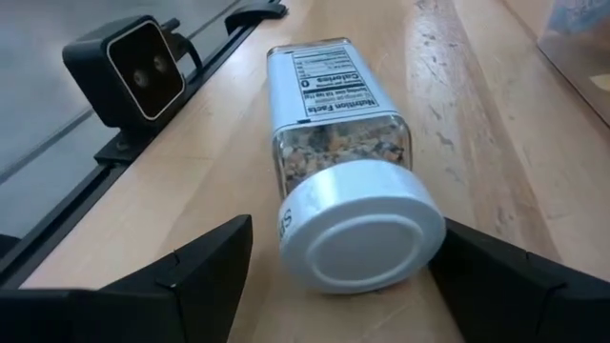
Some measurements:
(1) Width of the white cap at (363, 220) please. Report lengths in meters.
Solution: 0.039 meters
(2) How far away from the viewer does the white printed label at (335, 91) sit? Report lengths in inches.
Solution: 4.0 inches
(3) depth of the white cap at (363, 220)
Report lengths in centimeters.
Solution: 7.1 centimeters
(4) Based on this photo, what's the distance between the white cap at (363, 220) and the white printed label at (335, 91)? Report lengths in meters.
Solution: 0.050 meters
